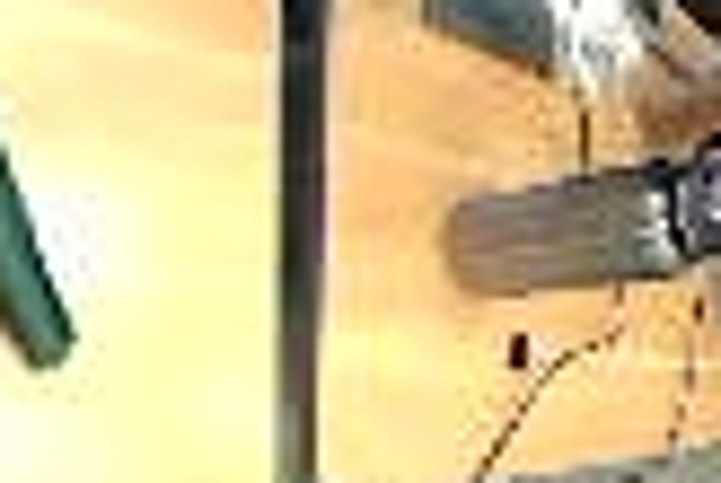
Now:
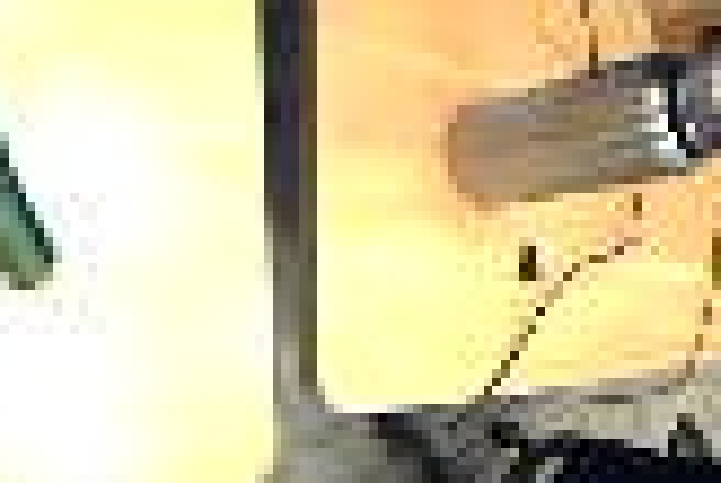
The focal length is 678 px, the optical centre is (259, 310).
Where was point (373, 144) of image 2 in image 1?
[377, 235]
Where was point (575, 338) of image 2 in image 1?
[561, 425]
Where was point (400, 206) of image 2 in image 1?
[399, 295]
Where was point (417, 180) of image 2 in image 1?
[416, 270]
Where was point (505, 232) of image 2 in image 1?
[497, 321]
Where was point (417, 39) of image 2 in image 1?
[422, 133]
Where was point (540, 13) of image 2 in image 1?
[537, 108]
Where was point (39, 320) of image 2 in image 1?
[54, 399]
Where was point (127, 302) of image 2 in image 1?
[138, 385]
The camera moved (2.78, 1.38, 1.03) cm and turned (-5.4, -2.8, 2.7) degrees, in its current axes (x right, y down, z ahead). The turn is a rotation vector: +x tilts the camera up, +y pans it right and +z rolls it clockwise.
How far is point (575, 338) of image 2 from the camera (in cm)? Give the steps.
Same point in image 1: (561, 425)
Lens distortion: too large to triangulate
Depth ≈ 62.2 cm
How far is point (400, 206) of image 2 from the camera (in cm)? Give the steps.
Same point in image 1: (399, 295)
Lens distortion: small
With the camera's turn undone = (399, 295) rotated by (5.4, 2.8, -2.7) degrees = (433, 223)
Shift in x = 433 - 400 = 33 px
Pixels from centre = 433 - 259 = 174 px
Depth = (focal length × move right - pixels from centre × move ahead) / shift = (678 × 2.78 - 174 × 1.03) / 33 = (1884.84 - 179.22) / 33 = 1705.62 / 33 = 51.7 cm
